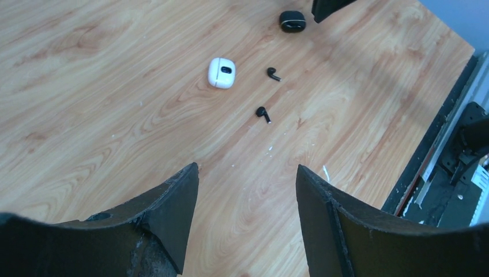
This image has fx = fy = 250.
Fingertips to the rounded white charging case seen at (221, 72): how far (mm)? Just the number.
298
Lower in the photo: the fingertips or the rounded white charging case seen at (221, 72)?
the fingertips
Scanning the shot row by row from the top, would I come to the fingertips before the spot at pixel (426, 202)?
yes
